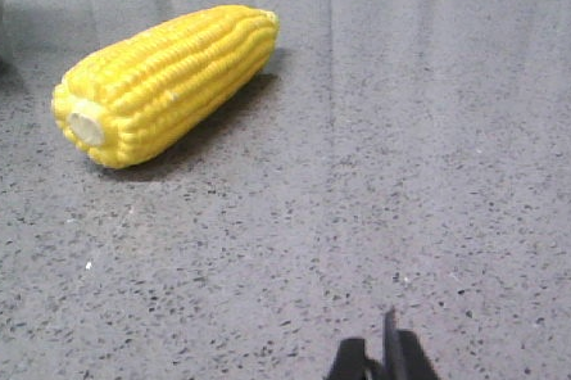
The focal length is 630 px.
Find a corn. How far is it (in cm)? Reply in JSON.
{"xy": [136, 94], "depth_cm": 26.7}
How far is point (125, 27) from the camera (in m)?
0.465
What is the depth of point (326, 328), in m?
0.207
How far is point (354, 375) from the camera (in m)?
0.096
